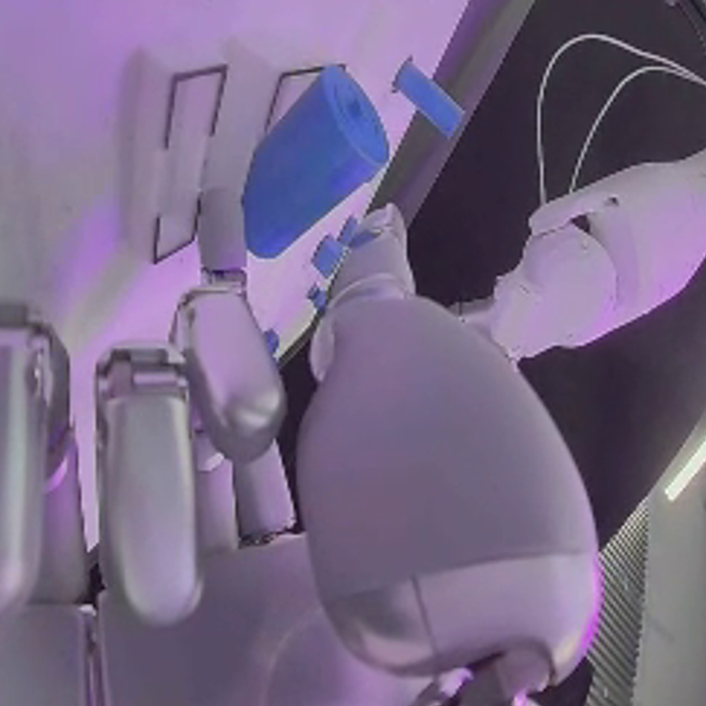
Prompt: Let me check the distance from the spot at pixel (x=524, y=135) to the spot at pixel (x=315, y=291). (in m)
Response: Around 0.532 m

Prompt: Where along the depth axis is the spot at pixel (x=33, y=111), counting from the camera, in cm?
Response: Around 5.7 cm

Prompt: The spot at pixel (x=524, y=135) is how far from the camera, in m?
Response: Around 0.626 m

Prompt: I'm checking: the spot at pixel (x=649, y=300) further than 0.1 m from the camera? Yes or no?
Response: Yes

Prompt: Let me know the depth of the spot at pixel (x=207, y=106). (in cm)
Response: Around 9.0 cm

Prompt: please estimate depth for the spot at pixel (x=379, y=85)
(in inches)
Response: Around 7.8 in

